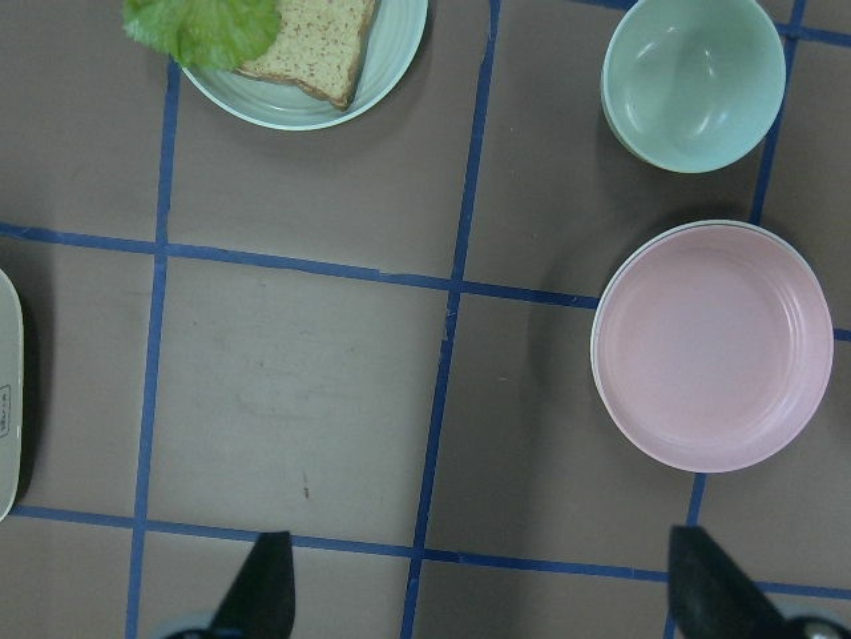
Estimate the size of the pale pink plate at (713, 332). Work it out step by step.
Physical size ≈ 20.8 cm
Opposite edges: (658, 237), (768, 456)
Apparent size = √((768 − 658)² + (456 − 237)²) = 245 px
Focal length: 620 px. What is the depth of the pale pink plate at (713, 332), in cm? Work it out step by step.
Depth = focal length × physical size / apparent size = 620 × 20.8 / 245 = 52.6 cm
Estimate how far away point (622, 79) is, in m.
0.488
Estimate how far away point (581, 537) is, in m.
0.554
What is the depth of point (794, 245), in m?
0.526
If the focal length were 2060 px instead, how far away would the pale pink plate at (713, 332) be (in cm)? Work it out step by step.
Depth = focal length × physical size / apparent size = 2060 × 20.8 / 245 = 174.9 cm
